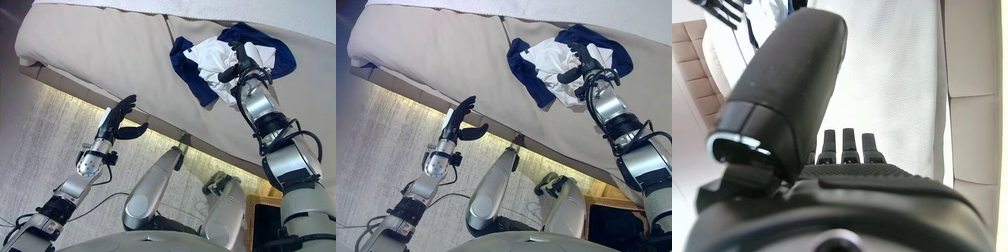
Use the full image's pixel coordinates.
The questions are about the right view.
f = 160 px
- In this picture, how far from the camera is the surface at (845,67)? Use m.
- 0.353m.
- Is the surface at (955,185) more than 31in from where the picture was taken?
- Nope
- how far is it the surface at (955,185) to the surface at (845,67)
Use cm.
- approx 48.2cm
